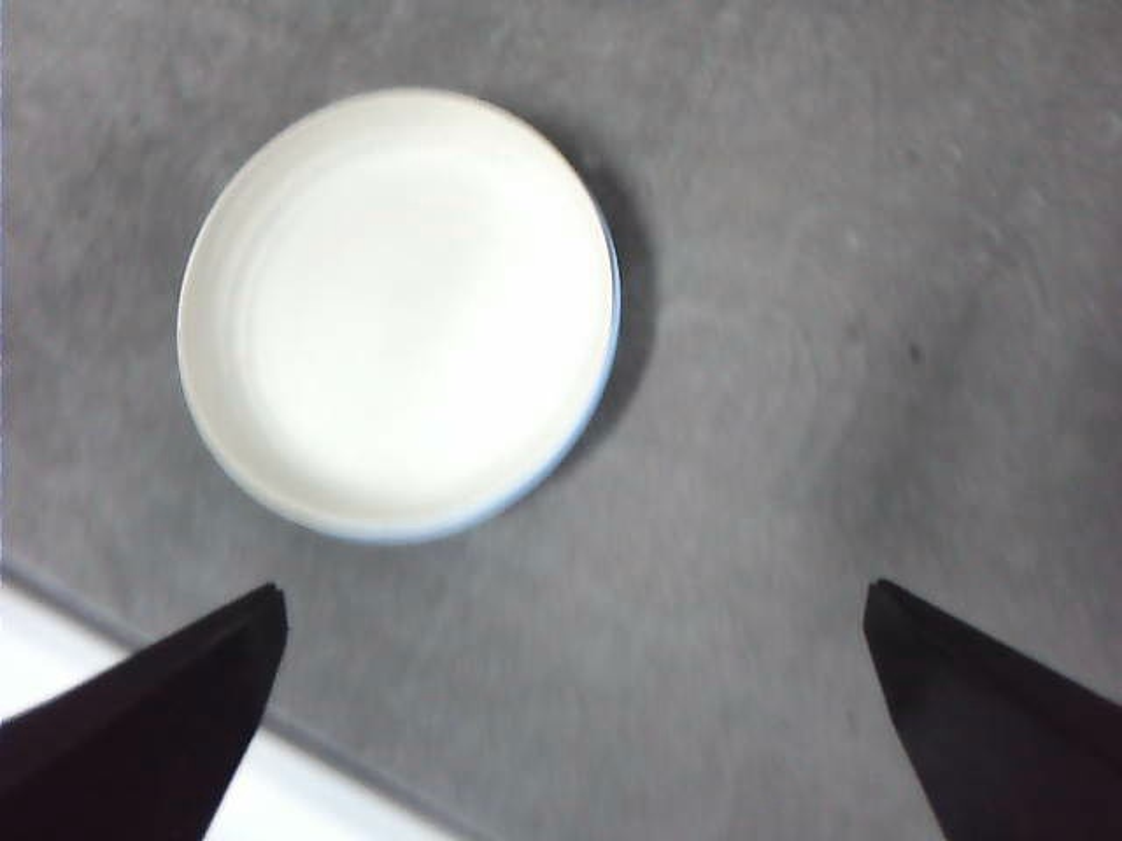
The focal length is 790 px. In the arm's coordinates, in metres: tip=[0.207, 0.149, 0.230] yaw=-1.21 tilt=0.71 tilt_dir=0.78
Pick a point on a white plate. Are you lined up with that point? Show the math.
White plate: pixel (398, 298)
Where the gripper would land if lowered straight down: (742, 625)
Offset right in the picture ≈ -0.152 m
Offset up in the picture ≈ 0.148 m
Picture right, in the arm's axes = (cos(yaw), sin(yaw)) = (cos(-1.21), sin(-1.21)) = (0.353, -0.936)
Picture up, in the arm's axes = (-sin(yaw), cos(yaw)) = (0.936, 0.353)
Move = offset right × picture right + offset up × picture up = -0.152 × (0.353, -0.936) + 0.148 × (0.936, 0.353) = (0.085, 0.195) m
Goal = tip + move = (0.207, 0.149) + (0.085, 0.195) = (0.292, 0.344) m
Length of the move = √(0.085² + 0.195²) = 0.213 m
Lined up (within 0.02 m)? 0.213 ≥ 0.02, so no
